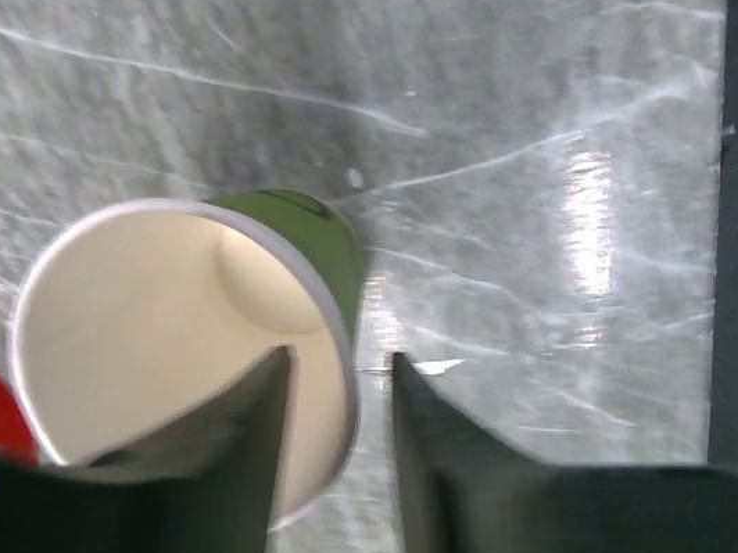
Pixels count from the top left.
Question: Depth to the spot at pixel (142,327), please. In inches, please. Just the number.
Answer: 6.7

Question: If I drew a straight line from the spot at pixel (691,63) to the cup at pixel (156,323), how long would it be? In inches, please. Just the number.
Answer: 8.0

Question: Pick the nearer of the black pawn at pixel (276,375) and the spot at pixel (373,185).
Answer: can't see any black pawn

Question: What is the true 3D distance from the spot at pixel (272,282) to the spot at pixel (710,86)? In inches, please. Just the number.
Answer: 7.1

